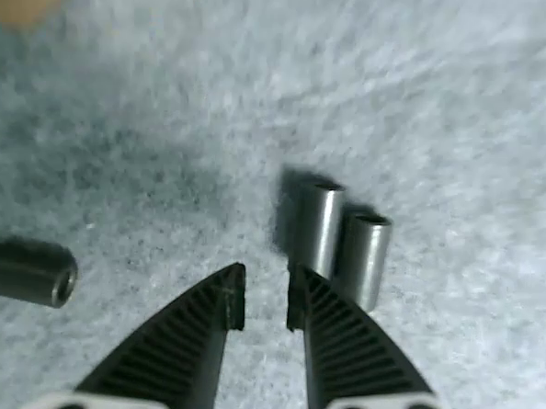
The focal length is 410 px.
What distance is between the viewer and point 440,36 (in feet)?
0.457

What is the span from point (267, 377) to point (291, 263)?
55 millimetres

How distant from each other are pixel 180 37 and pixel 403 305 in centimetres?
12.9

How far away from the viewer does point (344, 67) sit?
5.58 inches

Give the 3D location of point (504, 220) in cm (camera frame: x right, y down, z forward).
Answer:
(8.6, 0.6, 15.5)

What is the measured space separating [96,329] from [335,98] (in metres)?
0.128

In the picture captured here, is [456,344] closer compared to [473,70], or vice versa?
[473,70]

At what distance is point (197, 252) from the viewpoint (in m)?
0.159

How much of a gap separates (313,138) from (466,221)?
66 millimetres

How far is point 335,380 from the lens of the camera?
85 mm

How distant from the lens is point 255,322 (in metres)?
0.167

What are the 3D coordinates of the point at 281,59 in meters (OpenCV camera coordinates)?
(0.003, -0.050, 0.141)

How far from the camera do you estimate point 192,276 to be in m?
0.161

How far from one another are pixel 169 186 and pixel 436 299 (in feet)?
0.367

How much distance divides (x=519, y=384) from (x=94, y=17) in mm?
217

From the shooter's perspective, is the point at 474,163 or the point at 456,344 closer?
the point at 474,163

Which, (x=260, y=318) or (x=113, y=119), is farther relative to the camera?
(x=260, y=318)

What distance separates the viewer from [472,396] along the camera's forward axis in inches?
6.94

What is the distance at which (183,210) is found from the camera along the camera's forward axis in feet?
0.507

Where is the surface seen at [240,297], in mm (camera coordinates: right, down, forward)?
(-9, 25, 114)

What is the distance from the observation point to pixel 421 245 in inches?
6.21
